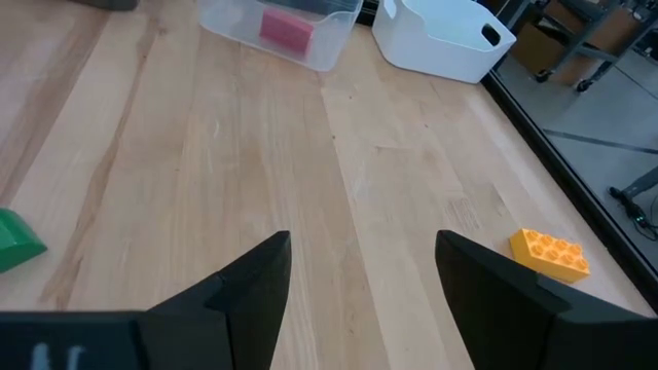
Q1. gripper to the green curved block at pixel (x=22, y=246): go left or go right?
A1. Left

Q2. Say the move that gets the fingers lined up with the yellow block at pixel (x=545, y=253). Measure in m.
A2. 0.175m right, 0.099m down

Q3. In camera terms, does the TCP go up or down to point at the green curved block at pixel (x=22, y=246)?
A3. Down

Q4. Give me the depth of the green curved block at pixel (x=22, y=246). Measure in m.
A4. Roughly 0.171m

